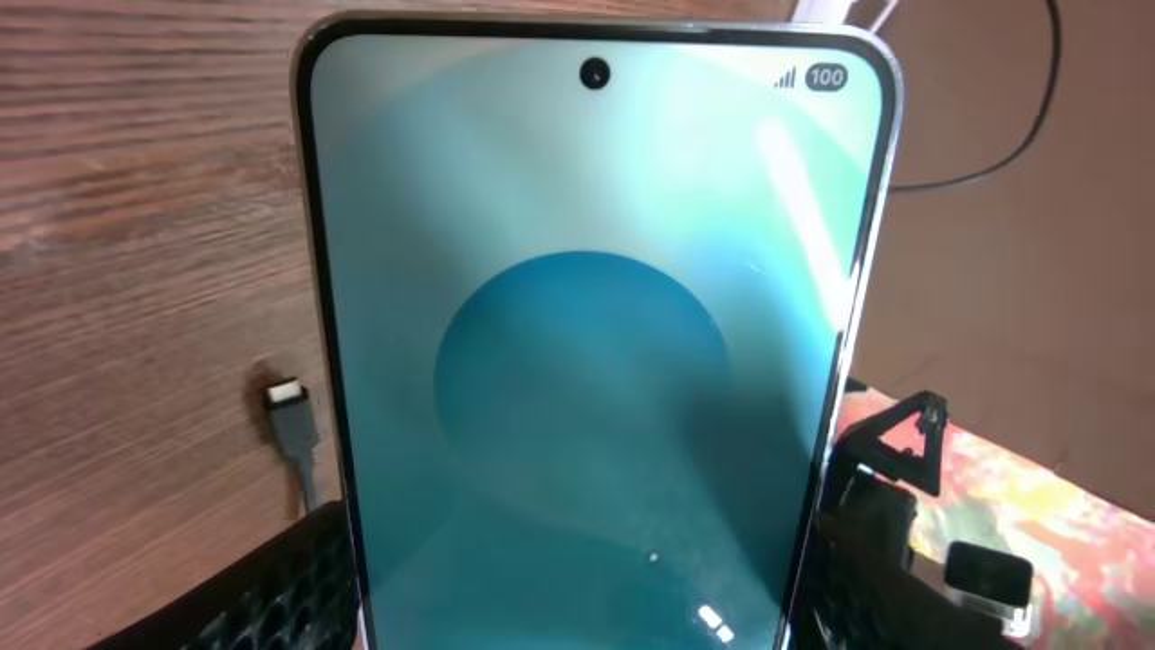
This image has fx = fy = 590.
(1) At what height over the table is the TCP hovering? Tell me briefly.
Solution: I'd estimate 10.3 cm.
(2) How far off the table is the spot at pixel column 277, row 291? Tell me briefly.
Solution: Its height is 0.0 cm.
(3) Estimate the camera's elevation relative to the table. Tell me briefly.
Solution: It's 12.7 cm up.
